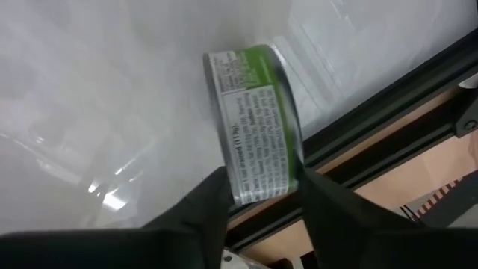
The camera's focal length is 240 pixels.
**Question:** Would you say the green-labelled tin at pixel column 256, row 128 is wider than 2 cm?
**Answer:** Yes.

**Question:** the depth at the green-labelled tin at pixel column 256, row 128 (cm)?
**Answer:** 9.9 cm.

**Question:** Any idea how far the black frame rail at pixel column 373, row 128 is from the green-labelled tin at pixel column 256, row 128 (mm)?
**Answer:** 135 mm.

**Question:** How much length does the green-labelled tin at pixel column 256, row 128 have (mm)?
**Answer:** 68 mm.

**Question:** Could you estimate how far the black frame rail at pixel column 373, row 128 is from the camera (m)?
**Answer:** 0.190 m.

